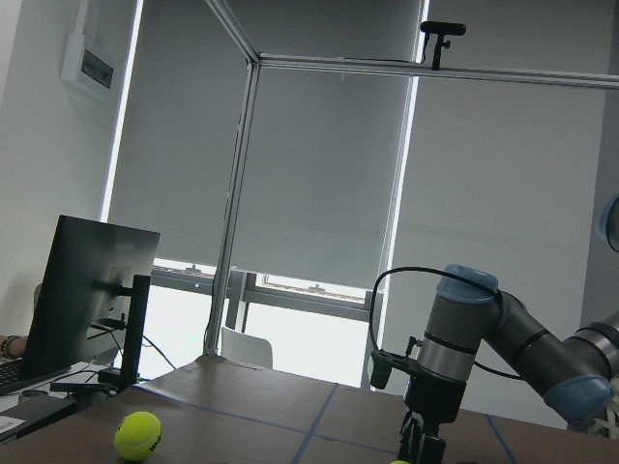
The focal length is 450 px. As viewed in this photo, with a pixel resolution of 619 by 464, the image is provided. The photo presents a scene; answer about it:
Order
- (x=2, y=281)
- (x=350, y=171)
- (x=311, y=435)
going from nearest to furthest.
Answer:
(x=311, y=435), (x=2, y=281), (x=350, y=171)

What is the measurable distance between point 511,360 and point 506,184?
190.3 cm

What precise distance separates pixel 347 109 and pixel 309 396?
6.112 ft

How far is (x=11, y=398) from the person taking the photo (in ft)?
3.345

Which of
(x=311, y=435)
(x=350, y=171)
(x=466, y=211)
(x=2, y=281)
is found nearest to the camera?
(x=311, y=435)

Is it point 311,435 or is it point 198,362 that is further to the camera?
point 198,362

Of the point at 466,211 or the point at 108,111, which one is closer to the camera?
the point at 466,211

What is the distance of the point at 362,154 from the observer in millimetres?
2551

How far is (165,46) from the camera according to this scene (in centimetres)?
272.6

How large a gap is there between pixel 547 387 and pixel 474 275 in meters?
0.191

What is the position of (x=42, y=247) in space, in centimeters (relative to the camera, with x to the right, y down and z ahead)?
(-134.5, 7.1, 225.2)

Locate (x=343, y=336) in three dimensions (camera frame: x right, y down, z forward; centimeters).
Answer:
(20.4, 61.6, 268.2)

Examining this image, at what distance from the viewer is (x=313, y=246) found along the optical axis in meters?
2.570

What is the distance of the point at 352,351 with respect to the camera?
104.96 inches

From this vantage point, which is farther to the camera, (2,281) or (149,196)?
(149,196)

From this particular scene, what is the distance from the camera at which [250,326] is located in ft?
9.122

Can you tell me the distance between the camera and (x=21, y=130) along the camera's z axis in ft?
6.676

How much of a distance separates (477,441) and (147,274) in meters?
0.954

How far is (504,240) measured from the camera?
7.623 feet

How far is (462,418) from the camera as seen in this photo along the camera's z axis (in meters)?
1.123

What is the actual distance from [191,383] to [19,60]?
1.754 metres

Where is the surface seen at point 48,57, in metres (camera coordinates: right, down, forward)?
(-1.240, -0.839, 2.125)

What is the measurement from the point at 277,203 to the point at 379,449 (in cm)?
188.5
